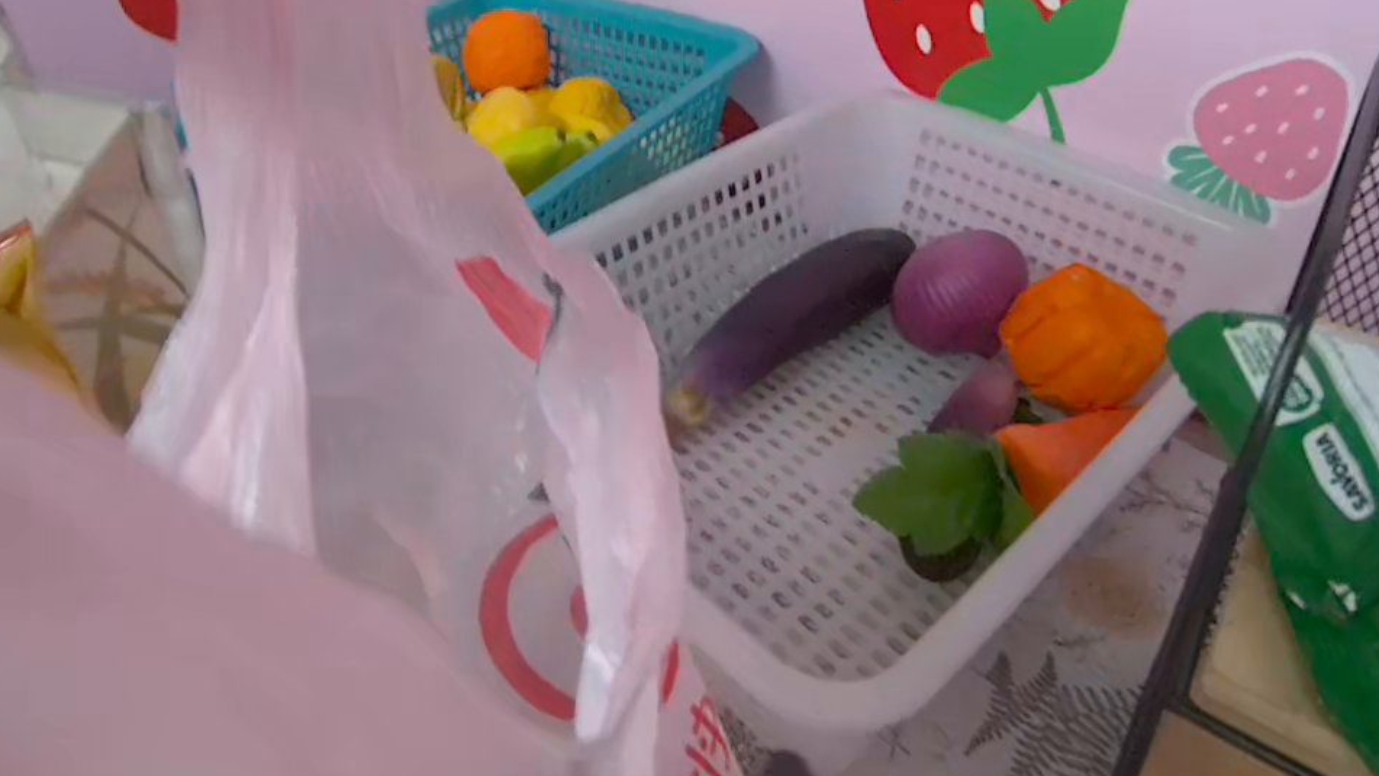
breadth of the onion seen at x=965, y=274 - 6 centimetres
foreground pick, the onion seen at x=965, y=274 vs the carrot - the carrot
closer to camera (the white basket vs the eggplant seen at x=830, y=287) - the white basket
